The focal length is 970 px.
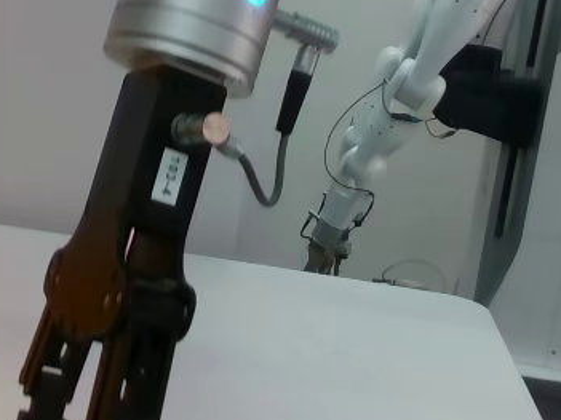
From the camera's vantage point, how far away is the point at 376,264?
246.5 cm

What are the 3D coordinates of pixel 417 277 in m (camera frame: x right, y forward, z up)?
(0.344, 2.472, -0.168)

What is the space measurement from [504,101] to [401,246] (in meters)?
0.598

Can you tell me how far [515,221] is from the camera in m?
2.019

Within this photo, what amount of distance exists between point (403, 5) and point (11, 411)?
82.97 inches

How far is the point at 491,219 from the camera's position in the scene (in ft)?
6.903

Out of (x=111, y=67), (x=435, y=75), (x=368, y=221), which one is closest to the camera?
(x=111, y=67)

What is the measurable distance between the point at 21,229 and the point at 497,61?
1.397 metres

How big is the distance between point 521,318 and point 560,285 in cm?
10.5

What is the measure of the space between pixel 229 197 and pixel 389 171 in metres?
1.674

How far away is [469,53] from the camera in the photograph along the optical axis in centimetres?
197.7

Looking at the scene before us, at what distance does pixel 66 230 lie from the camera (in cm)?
81.0

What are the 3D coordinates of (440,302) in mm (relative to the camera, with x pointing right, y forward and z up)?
(120, 742, -69)

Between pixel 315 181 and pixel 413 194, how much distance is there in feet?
0.886

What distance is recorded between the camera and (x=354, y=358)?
0.610 metres

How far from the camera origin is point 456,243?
2449 millimetres

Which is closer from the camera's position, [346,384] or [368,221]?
[346,384]

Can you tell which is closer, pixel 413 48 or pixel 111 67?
pixel 111 67

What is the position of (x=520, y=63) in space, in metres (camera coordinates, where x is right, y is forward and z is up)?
(0.494, 2.021, 0.305)

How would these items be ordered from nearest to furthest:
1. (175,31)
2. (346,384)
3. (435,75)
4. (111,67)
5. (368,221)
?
(175,31), (346,384), (111,67), (435,75), (368,221)

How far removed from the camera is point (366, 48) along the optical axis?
2478 mm

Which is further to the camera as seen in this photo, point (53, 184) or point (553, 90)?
point (553, 90)

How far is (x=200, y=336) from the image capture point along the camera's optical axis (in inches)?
23.97
